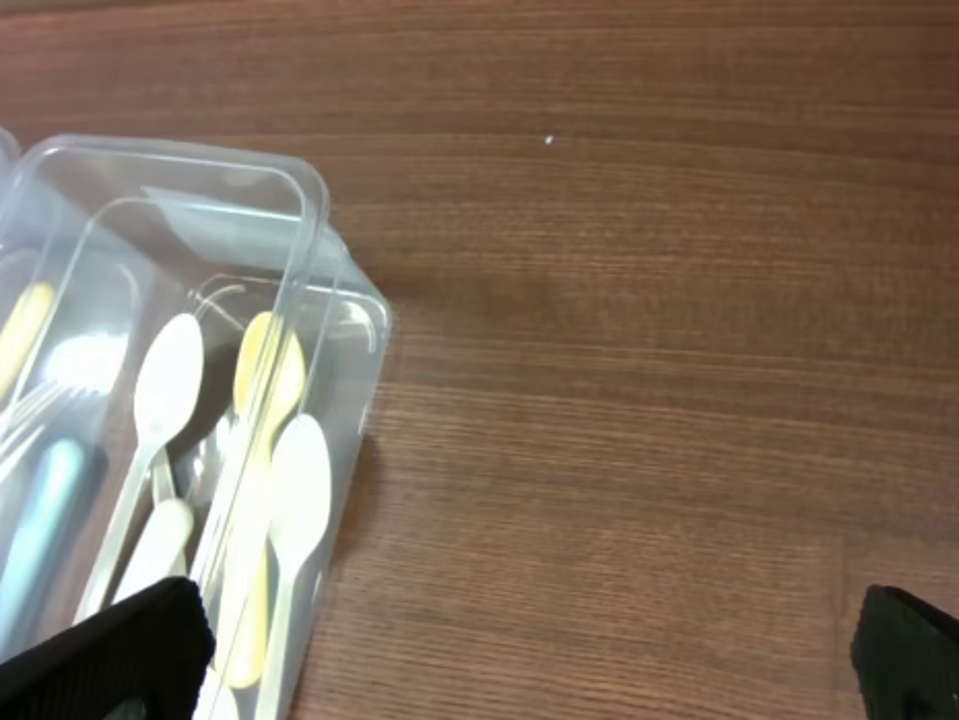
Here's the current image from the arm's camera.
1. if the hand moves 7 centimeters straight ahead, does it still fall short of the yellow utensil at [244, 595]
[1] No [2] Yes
[2] Yes
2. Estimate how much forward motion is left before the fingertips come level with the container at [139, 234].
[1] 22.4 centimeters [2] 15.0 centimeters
[1] 22.4 centimeters
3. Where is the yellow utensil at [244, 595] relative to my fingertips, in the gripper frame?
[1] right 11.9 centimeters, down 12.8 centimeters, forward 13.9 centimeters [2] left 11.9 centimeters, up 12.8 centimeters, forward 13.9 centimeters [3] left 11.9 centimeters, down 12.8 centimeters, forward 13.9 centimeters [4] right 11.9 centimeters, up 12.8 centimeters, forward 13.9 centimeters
[3] left 11.9 centimeters, down 12.8 centimeters, forward 13.9 centimeters
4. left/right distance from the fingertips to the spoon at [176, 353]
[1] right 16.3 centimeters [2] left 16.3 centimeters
[2] left 16.3 centimeters
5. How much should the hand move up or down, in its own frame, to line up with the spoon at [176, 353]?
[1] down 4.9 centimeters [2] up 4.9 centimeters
[1] down 4.9 centimeters
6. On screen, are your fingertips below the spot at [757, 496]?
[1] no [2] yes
[2] yes
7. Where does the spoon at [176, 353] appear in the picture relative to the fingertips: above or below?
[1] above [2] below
[1] above
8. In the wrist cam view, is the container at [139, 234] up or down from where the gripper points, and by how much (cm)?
up 0.2 centimeters
